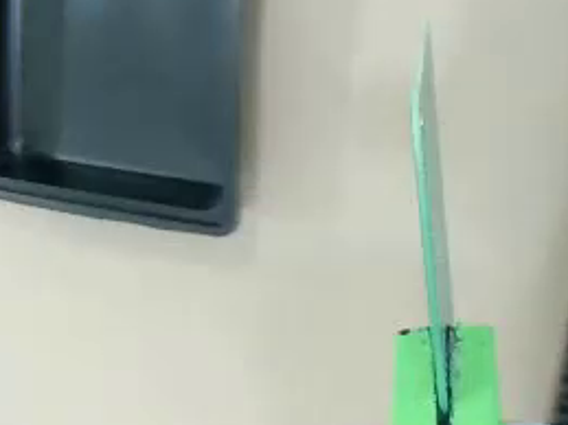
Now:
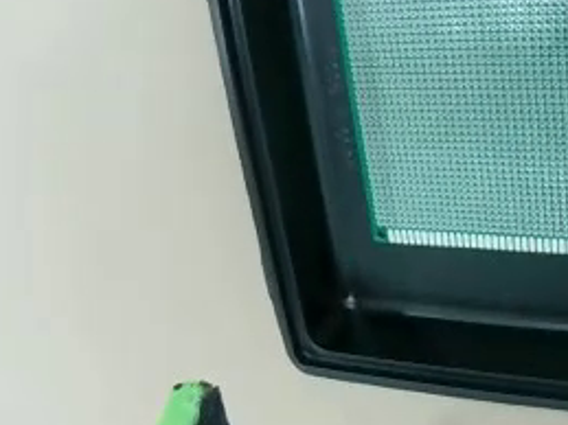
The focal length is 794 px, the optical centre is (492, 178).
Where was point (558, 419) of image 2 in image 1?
[166, 265]
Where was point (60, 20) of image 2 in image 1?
out of view
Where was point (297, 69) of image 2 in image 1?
out of view
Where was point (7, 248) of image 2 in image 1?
out of view
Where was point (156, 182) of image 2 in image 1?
out of view
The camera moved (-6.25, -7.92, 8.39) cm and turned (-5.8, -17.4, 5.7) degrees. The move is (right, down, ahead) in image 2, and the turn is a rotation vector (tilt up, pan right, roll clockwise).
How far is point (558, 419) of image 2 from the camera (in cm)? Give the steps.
Same point in image 1: (166, 265)
Lens distortion: too large to triangulate
Depth by eye ≈ 29.2 cm
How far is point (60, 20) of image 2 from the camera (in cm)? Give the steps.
Same point in image 1: out of view, so can't triangulate
Depth by eye ≈ 27.9 cm
